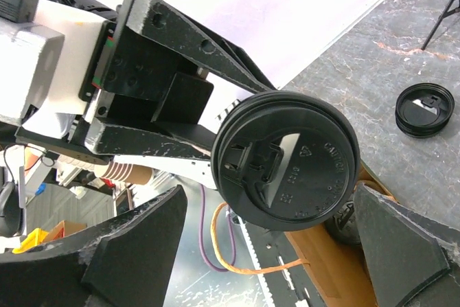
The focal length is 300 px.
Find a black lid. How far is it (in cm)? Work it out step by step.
Pixel: (424, 107)
Edge pixels: (424, 83), (424, 137)
Span in pixels = 137 - 83 = 54 px
Physical span: about 10.0 cm
Depth = focal length * physical span / span in pixels = 300 * 10.0 / 54 = 55.6 cm
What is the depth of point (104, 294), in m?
0.08
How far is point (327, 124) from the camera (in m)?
0.16
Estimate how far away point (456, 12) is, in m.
0.60
